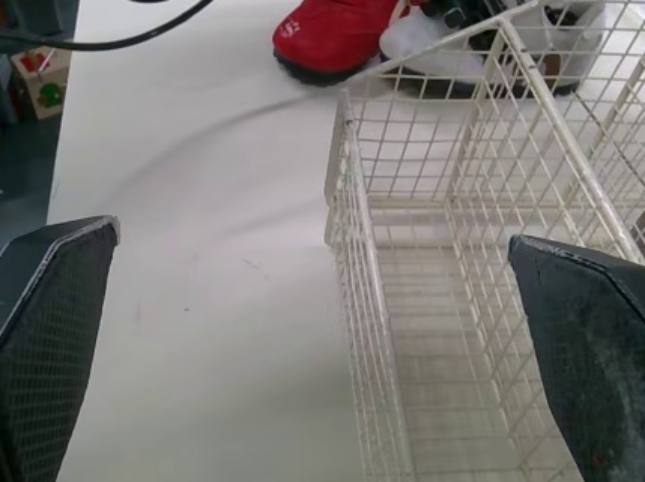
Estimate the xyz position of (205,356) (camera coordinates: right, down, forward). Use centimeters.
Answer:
(-5.8, 5.6, 28.6)

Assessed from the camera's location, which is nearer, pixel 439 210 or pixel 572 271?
pixel 572 271

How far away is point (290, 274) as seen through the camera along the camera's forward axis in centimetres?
32.2

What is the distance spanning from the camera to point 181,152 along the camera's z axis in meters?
0.38

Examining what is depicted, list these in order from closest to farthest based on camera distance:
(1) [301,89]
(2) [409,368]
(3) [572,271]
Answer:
(3) [572,271], (2) [409,368], (1) [301,89]

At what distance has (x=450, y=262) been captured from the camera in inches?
13.29

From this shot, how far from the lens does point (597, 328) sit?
0.08m

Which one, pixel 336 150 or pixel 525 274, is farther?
pixel 336 150

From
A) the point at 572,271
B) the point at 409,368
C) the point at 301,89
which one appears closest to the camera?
the point at 572,271

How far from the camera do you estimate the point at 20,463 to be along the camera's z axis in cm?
6.2

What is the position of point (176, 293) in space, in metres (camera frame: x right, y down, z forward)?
(-0.078, 0.028, 0.309)

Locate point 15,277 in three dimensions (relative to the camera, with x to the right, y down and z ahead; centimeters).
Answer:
(-3.6, 0.4, 6.7)

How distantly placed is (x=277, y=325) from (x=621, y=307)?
23.6 cm

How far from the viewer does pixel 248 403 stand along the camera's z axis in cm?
27.1

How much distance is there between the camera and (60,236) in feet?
0.25

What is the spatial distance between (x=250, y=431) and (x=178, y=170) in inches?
6.99

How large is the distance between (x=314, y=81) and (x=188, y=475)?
0.954 ft

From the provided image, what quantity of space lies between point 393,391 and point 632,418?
0.389 feet

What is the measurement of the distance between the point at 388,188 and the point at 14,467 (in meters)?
0.32

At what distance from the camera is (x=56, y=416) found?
0.07m

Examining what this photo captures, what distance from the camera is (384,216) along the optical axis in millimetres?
353

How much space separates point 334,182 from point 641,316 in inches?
9.80
